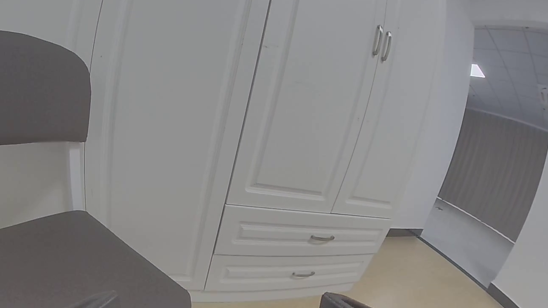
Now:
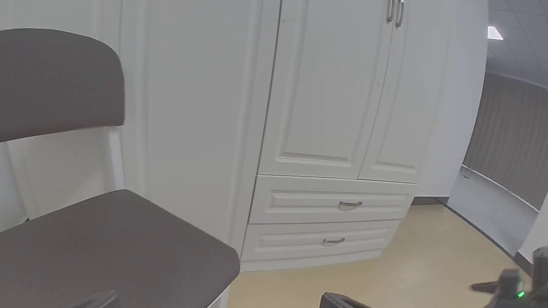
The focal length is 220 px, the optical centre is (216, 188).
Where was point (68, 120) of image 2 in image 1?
[25, 132]
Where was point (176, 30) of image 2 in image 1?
[151, 47]
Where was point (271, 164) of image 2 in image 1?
[240, 194]
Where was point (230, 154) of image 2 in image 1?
[197, 181]
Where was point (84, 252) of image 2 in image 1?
[24, 278]
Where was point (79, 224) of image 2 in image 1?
[26, 246]
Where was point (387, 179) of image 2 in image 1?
[361, 214]
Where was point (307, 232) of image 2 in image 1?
[276, 265]
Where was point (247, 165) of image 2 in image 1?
[216, 194]
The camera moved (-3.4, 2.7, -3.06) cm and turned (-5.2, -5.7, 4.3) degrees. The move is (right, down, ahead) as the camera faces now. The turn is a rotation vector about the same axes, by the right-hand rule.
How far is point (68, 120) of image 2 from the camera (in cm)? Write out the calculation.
Same point in image 1: (25, 132)
Lens distortion: too large to triangulate
Depth ≈ 38.0 cm
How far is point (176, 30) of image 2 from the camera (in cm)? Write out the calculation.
Same point in image 1: (151, 47)
Lens distortion: too large to triangulate
Depth ≈ 46.4 cm
